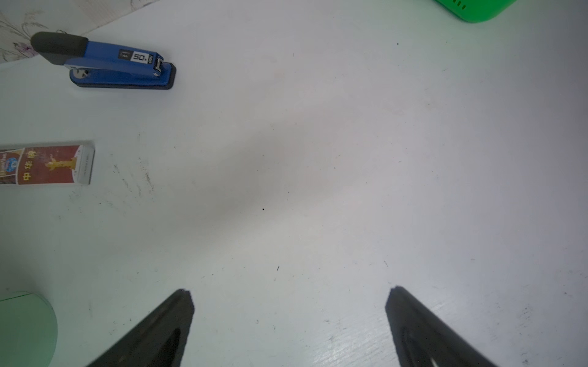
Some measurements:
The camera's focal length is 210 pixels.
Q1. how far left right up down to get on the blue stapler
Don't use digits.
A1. Two hundred forty millimetres left / ninety-three millimetres up

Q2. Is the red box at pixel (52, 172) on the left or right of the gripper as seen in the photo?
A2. Left

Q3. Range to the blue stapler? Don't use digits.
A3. Two hundred sixty-four millimetres

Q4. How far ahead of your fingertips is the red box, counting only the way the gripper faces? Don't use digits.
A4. One hundred eighty millimetres

